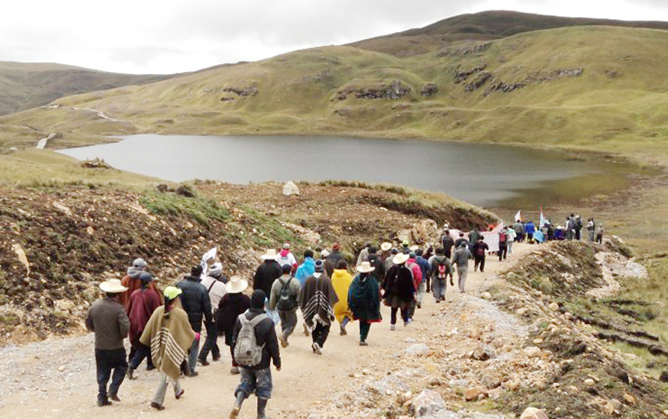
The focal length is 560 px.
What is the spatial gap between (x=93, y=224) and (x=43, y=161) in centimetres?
3834

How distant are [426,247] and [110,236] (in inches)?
640

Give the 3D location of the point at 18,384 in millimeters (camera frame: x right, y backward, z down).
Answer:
(-5941, -10508, 3297)

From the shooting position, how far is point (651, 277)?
30156 millimetres

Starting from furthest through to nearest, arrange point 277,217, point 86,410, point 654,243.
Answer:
point 654,243 → point 277,217 → point 86,410

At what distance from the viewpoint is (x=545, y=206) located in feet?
211

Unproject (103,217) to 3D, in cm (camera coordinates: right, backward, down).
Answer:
(-761, -1838, 25)

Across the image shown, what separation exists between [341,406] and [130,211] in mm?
12564

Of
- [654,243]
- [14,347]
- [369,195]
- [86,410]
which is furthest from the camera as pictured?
[654,243]

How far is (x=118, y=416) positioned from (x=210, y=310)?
2404 millimetres

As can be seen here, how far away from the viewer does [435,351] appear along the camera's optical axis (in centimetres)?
1351

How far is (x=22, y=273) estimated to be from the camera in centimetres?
1422

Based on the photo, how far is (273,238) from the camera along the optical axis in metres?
23.7

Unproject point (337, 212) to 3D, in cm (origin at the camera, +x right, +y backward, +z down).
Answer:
(21, -3055, 16)

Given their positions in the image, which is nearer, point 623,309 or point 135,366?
point 135,366

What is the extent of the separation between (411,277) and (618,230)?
4297 centimetres

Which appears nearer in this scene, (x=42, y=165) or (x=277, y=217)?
(x=277, y=217)

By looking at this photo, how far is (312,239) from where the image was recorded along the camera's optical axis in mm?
25453

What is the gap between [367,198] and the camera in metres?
34.4

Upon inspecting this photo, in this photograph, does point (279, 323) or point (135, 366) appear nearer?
point (135, 366)

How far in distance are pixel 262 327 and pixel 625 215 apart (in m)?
59.0

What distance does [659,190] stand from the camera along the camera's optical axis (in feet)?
253

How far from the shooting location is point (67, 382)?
1085 cm
